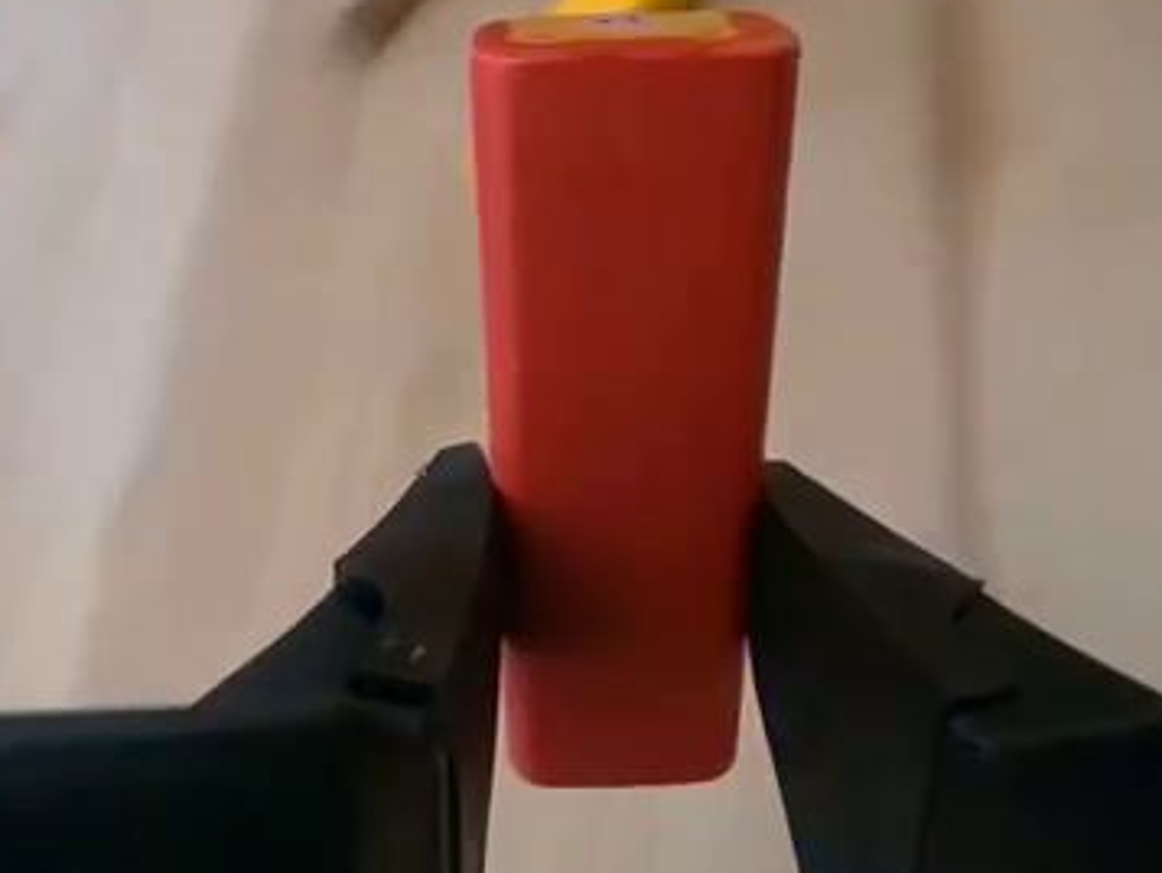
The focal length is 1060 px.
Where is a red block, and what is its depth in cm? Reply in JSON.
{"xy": [629, 102], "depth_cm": 8.0}
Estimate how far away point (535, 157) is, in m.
0.08
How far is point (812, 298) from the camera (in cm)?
20.6
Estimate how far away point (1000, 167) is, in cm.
20.0
